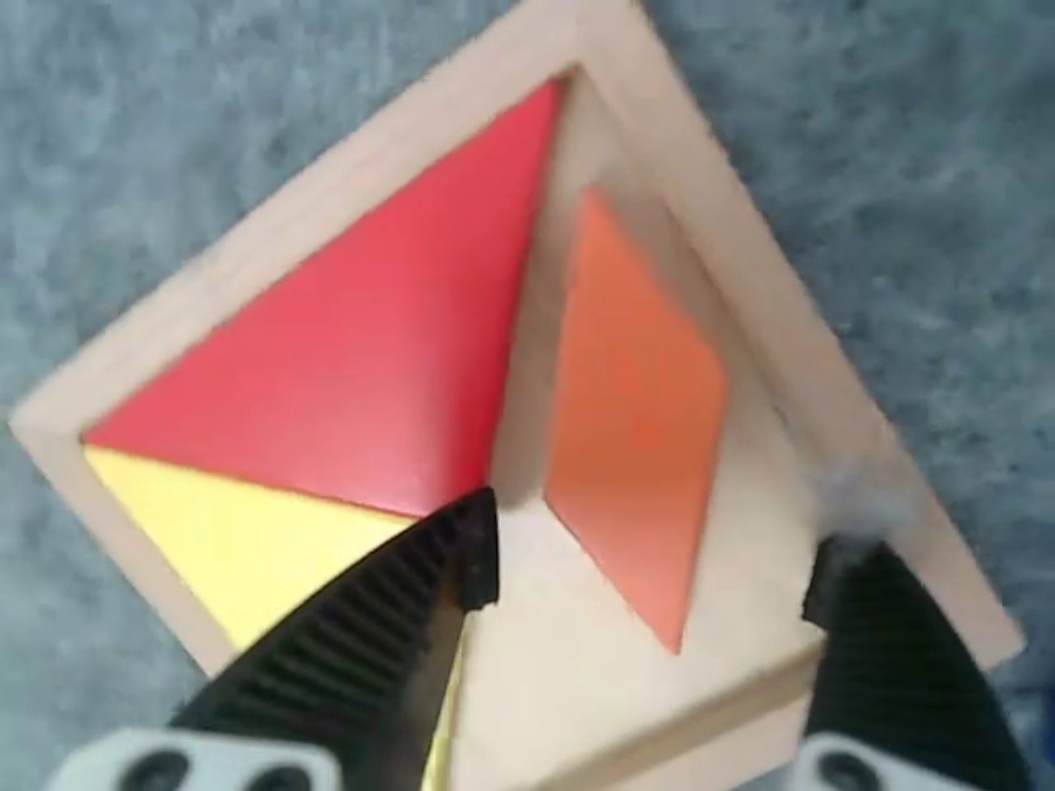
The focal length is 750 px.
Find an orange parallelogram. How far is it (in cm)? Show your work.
Position in the image: (635, 388)
Opposite edges: (554, 411), (719, 434)
Size in the image = sqrt((719 - 554)**2 + (434 - 411)**2) = 167 px
Actual size ~ 2.7 cm
Depth = focal length * actual size / size in the image = 750 * 2.7 / 167 = 12.1 cm
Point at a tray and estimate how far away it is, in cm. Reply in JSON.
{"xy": [750, 289], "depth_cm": 11.5}
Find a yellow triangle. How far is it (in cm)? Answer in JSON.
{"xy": [233, 546], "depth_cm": 14.4}
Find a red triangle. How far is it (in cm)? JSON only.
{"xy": [365, 371], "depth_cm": 13.0}
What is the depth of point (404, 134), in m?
0.12
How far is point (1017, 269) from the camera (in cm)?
10.7
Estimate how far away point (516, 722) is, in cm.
14.7
